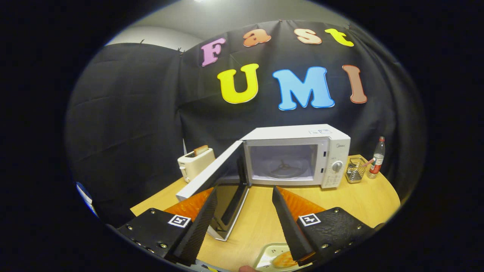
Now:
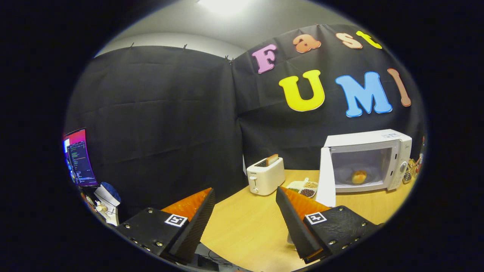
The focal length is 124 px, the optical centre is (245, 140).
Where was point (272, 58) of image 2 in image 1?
[218, 51]
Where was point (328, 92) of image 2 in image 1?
[263, 86]
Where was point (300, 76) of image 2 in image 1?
[238, 69]
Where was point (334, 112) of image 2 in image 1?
[268, 104]
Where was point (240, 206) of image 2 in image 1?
[175, 193]
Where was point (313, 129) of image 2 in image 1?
[246, 121]
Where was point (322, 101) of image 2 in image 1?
[254, 94]
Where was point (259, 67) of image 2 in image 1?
[204, 60]
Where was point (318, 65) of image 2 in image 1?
[260, 59]
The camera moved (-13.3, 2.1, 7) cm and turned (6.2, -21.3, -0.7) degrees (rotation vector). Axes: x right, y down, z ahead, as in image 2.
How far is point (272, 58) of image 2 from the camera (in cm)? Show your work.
Same point in image 1: (218, 51)
Lens distortion: too large to triangulate
Depth by eye ≈ 77.5 cm
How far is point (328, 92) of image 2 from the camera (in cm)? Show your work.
Same point in image 1: (263, 86)
Lens distortion: too large to triangulate
Depth by eye ≈ 58.2 cm
